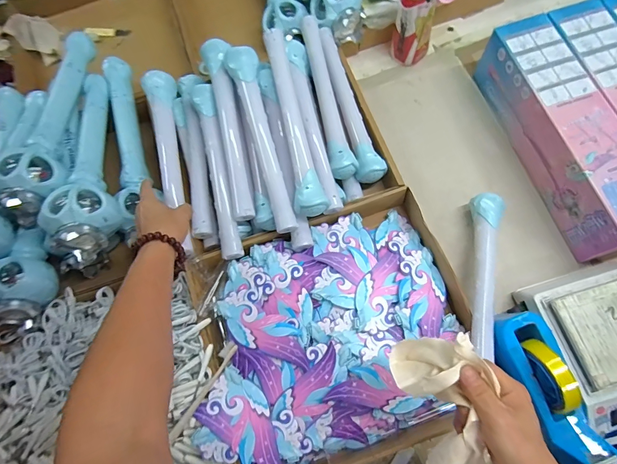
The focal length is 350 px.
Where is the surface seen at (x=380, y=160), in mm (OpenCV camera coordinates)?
(125, -123, 601)

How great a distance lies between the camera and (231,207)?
22.14 inches

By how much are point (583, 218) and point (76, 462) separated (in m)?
0.675

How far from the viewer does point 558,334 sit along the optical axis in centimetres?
47.8

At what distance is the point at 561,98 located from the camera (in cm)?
54.4

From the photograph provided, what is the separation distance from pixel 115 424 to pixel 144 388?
32mm

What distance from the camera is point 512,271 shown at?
1.885ft

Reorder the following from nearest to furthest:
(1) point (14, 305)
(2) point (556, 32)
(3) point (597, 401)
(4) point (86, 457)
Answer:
1. (4) point (86, 457)
2. (3) point (597, 401)
3. (1) point (14, 305)
4. (2) point (556, 32)

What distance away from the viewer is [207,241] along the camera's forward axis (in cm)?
61.1

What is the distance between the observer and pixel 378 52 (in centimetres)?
75.4

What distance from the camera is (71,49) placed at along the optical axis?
651 millimetres

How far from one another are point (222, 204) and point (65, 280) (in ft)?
1.034

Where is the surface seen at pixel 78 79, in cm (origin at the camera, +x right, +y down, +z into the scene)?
(-41.3, -27.3, 65.1)

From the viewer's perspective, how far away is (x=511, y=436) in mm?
307

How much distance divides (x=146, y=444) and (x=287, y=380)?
26.2 centimetres

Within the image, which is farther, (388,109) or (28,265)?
(388,109)

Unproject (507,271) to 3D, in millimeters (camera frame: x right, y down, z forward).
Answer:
(338, 68, 574)

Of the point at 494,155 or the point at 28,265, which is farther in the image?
the point at 494,155

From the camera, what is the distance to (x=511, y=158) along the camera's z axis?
63.9cm

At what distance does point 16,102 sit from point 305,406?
0.745 meters

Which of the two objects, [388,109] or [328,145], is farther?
[388,109]

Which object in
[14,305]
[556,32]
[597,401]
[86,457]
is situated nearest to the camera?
[86,457]

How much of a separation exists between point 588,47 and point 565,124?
0.160 metres
